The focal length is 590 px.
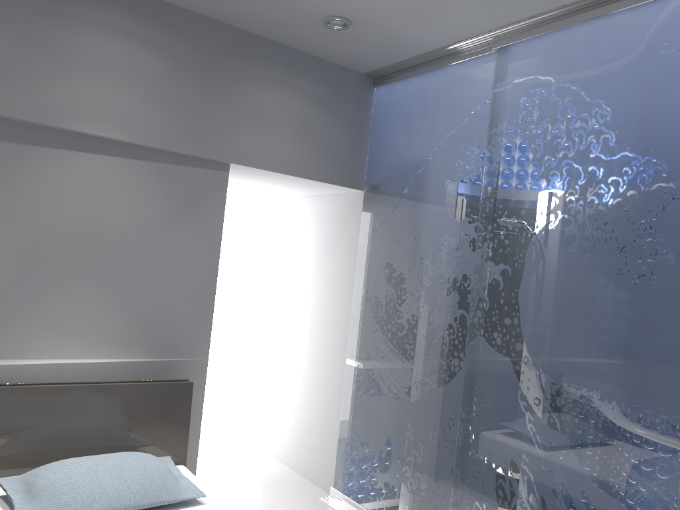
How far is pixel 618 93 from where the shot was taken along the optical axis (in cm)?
243

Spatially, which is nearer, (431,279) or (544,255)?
(544,255)

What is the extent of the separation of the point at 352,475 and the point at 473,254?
1621mm

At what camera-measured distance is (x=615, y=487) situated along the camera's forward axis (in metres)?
2.28

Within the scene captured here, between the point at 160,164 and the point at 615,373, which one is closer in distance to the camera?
the point at 615,373

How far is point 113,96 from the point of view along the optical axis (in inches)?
114

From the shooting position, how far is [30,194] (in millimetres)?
2748

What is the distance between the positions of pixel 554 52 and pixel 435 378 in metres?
1.72

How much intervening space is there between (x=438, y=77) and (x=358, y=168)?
0.78m

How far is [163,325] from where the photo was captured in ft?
10.3

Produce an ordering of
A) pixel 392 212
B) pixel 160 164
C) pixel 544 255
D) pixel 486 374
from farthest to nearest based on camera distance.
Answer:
pixel 392 212
pixel 160 164
pixel 486 374
pixel 544 255

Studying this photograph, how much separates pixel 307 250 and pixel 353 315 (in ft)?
2.59

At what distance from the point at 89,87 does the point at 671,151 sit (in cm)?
256

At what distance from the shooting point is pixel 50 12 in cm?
271

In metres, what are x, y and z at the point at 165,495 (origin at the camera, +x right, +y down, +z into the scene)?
(-0.71, 0.98, 2.41)

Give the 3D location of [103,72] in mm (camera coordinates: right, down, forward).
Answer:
(-1148, -887, 2856)

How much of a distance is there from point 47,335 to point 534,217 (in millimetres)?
2360

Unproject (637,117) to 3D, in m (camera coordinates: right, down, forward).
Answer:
(1.19, -0.55, 2.36)

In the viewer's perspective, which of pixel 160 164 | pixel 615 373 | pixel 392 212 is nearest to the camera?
pixel 615 373

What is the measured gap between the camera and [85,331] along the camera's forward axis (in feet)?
9.55

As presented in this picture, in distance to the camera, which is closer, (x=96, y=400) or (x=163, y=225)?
(x=96, y=400)

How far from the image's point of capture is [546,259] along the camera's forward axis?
8.64 feet

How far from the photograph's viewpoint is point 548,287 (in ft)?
8.57
